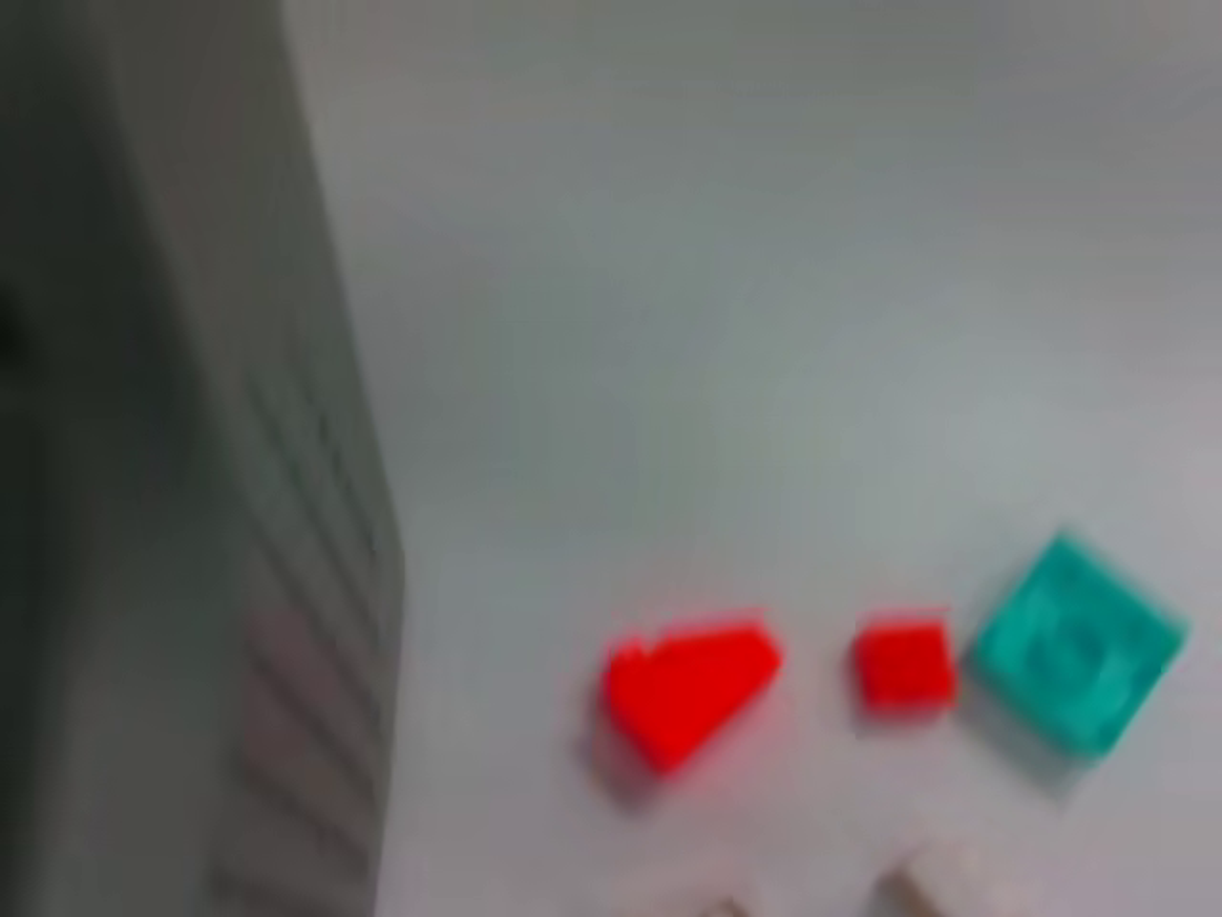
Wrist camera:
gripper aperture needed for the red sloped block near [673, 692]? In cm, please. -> 2.0 centimetres
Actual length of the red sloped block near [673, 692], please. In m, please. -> 0.031 metres
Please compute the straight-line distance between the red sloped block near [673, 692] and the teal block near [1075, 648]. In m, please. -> 0.083 metres
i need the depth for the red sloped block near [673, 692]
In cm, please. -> 22.4 centimetres
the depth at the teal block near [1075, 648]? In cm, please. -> 23.7 centimetres
